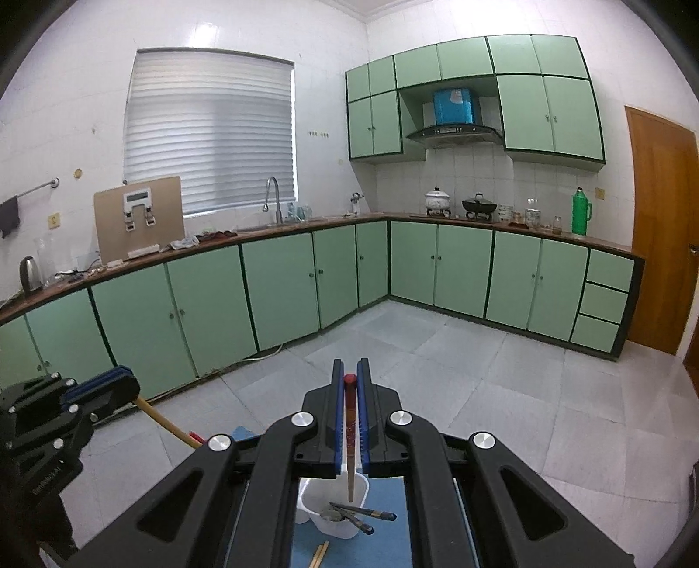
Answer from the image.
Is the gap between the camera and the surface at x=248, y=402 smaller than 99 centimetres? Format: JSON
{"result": false}
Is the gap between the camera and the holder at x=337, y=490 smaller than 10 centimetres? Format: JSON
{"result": false}
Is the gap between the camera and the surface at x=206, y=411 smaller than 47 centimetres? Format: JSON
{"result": false}
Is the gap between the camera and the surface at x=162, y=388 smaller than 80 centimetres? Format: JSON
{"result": false}
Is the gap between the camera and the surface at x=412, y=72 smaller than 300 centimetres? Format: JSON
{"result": true}
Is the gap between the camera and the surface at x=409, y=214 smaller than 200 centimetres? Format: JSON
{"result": false}
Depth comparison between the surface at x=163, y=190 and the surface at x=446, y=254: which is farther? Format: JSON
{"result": "surface at x=446, y=254"}
